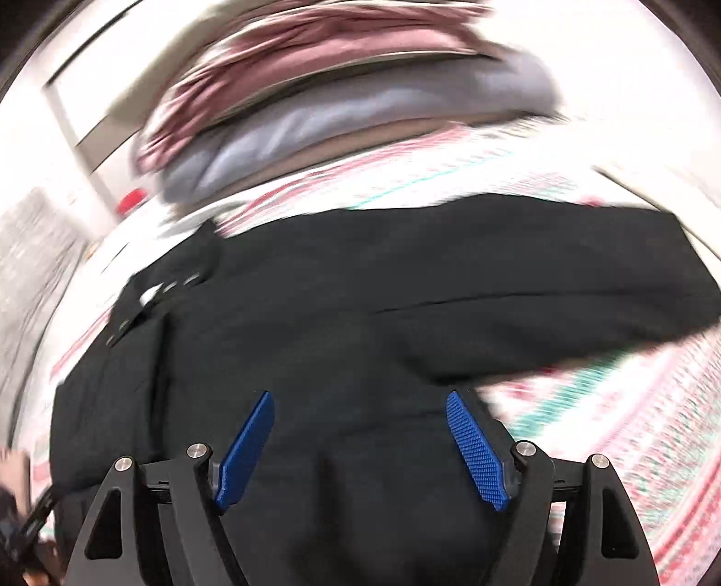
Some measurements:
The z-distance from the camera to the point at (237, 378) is 21.0 cm.
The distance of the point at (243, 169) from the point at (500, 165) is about 45.8 cm.
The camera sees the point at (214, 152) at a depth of 45.7 cm.
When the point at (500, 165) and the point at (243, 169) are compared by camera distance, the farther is the point at (243, 169).
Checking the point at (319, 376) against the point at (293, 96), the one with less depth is the point at (319, 376).
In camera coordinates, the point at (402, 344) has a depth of 18.6 cm.
